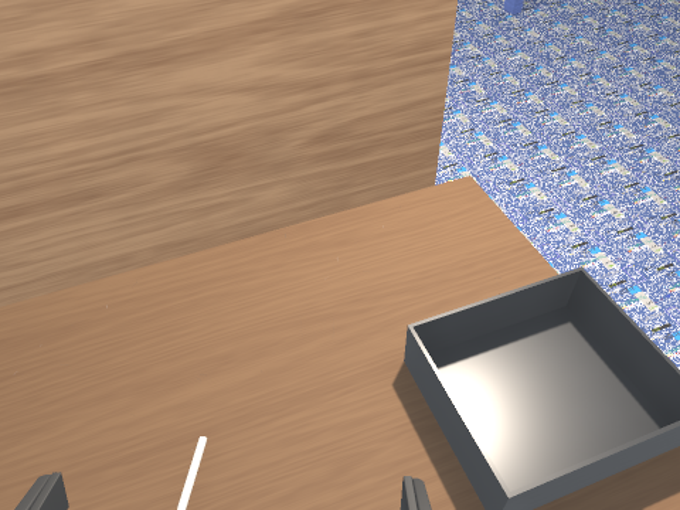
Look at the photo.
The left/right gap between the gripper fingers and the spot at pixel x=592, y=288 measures 9.5 inches to the right.
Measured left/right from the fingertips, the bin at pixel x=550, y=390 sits 7.9 inches to the right.
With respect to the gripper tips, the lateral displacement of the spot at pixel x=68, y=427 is 7.5 inches to the left.
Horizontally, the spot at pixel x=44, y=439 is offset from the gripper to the left.
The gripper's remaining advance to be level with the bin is 11.1 inches.
